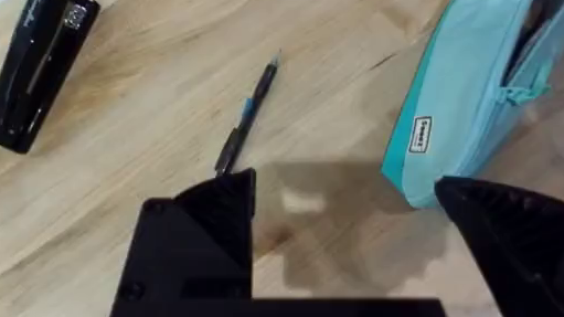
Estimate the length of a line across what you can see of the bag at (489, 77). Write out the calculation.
Physical size ≈ 10.4 cm
Edge pixels: (427, 49), (535, 98)
Size in pixels = √((535 - 427)² + (98 - 49)²) = 119 px
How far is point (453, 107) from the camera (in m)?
0.320
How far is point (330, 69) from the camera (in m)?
0.407
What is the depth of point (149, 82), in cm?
42.8
